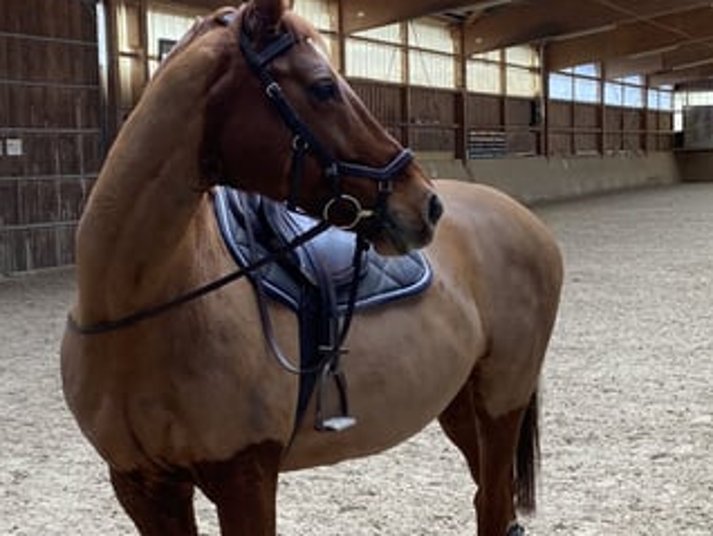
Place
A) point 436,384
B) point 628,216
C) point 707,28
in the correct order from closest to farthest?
point 436,384 → point 628,216 → point 707,28

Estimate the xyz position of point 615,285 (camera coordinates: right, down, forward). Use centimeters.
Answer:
(273, 19, 1120)

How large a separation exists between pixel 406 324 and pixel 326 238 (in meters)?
0.30

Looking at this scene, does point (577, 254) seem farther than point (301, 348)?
Yes

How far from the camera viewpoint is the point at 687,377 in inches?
262

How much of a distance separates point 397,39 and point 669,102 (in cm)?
2225

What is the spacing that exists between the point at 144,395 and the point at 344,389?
0.50 meters

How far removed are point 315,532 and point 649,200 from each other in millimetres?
25257

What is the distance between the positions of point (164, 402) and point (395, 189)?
62 centimetres

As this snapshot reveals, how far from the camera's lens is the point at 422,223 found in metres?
2.09

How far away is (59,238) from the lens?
15706 millimetres

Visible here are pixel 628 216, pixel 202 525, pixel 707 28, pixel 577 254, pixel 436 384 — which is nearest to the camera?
pixel 436 384

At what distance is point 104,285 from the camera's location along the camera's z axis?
7.08ft

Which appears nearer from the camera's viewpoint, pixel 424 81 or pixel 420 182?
pixel 420 182

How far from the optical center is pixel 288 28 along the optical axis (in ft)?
6.93

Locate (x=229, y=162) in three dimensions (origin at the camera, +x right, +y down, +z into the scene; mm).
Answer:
(-249, -207, 2126)

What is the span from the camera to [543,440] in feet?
17.5

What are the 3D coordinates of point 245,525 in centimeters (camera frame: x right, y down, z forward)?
(-23, 53, 220)

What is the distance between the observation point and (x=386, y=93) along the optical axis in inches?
892

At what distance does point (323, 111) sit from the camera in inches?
82.4

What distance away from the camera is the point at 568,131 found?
31894mm

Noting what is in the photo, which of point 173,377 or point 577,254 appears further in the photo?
point 577,254

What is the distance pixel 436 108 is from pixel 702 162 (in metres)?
20.5
